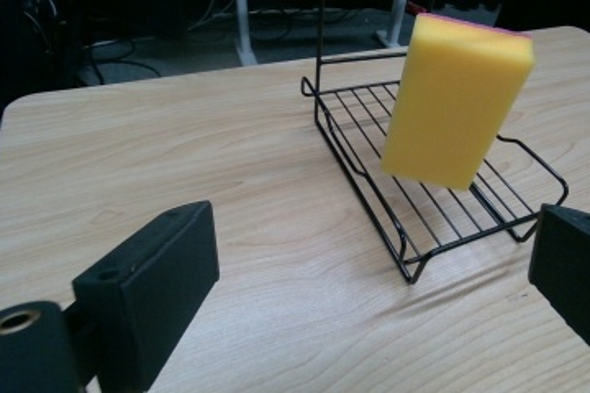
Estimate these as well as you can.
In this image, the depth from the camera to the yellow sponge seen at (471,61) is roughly 20 cm.
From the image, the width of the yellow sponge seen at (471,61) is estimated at 7 cm.
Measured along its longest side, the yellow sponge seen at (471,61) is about 11 cm.
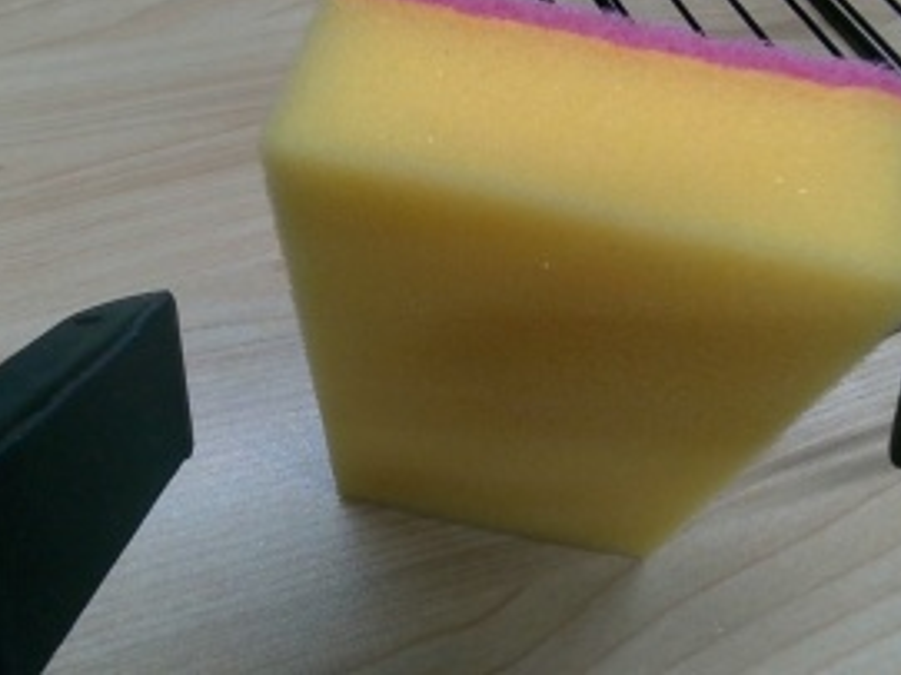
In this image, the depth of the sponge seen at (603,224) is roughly 7 cm.
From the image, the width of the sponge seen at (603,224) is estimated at 7 cm.
